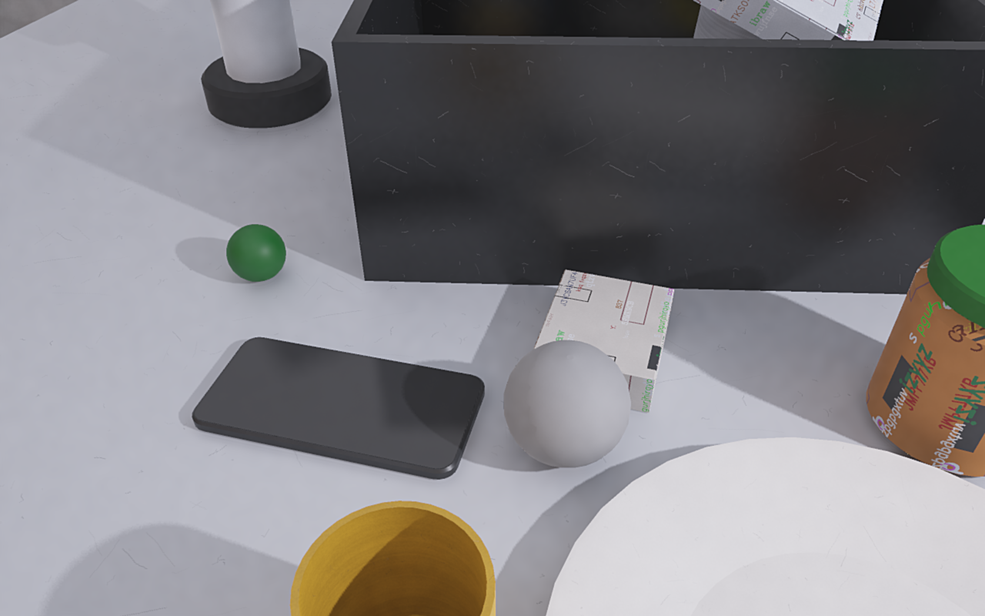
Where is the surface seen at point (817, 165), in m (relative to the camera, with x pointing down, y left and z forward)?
(-0.086, -0.197, 0.477)

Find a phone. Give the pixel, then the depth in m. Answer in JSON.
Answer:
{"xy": [344, 406], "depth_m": 0.448}

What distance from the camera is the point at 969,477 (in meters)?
0.42

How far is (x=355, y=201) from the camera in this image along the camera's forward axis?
1.672 ft

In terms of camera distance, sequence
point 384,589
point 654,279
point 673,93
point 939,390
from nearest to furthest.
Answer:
point 384,589
point 939,390
point 673,93
point 654,279

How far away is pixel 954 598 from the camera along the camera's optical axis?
35.9cm

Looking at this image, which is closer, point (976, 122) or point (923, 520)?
point (923, 520)

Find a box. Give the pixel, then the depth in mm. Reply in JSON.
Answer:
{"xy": [613, 325], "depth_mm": 471}

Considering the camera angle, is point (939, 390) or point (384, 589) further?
point (939, 390)

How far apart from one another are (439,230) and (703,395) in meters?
0.20

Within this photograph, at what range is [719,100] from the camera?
45.4cm

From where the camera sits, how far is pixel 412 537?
31.7 cm

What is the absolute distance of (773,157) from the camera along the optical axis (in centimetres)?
47.5

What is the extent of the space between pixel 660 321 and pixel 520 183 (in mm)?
122

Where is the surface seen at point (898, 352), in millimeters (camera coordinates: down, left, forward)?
(23, -213, 413)

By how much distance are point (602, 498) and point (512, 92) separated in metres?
0.23

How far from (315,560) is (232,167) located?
46.7 centimetres

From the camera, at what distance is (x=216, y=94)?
715mm

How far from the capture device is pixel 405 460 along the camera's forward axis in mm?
418
